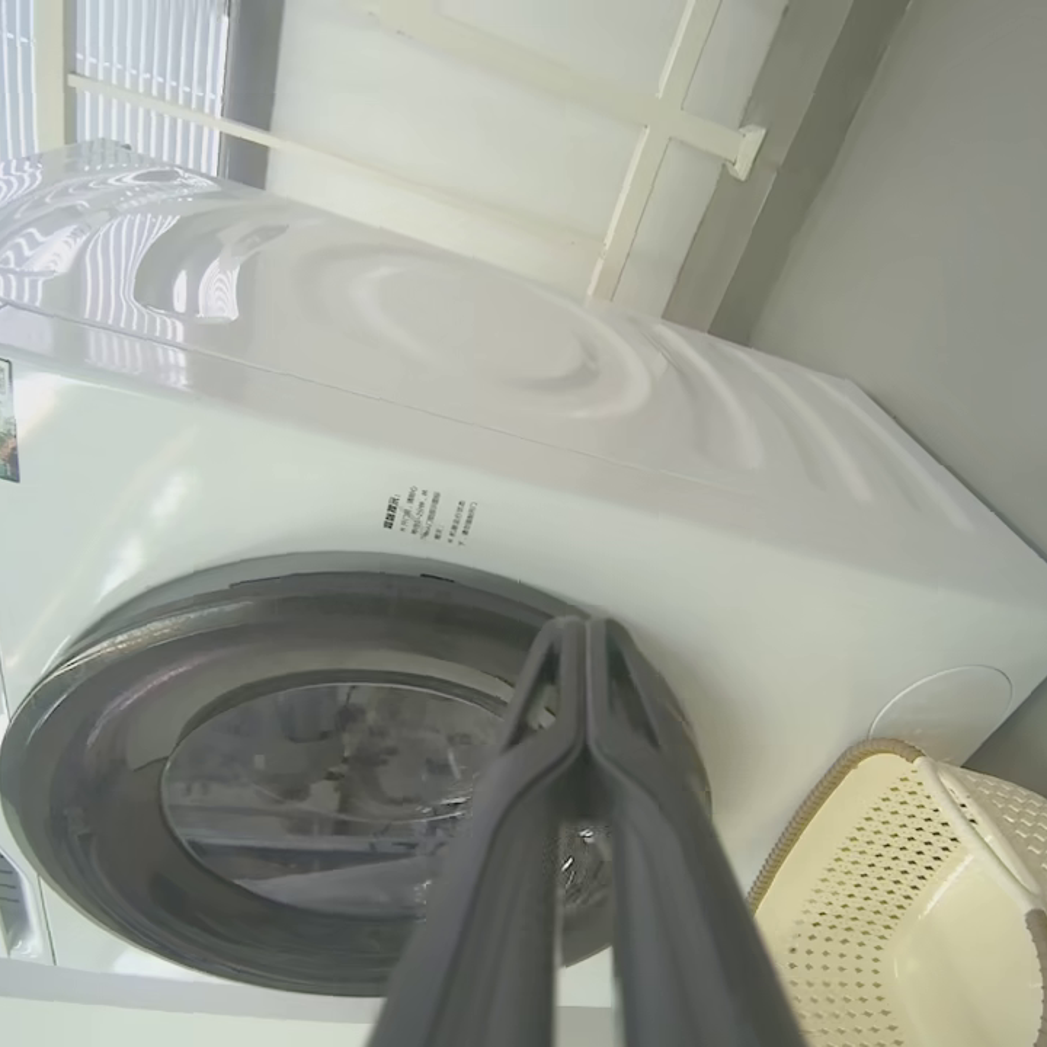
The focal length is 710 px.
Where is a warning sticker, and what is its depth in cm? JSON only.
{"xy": [426, 514], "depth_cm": 37.1}
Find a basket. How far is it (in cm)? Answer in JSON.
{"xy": [963, 932], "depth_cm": 52.9}
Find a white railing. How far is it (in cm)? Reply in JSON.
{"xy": [582, 92], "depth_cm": 96.2}
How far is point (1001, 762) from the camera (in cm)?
53.3
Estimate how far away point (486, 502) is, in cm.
36.9
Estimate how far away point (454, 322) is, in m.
0.52
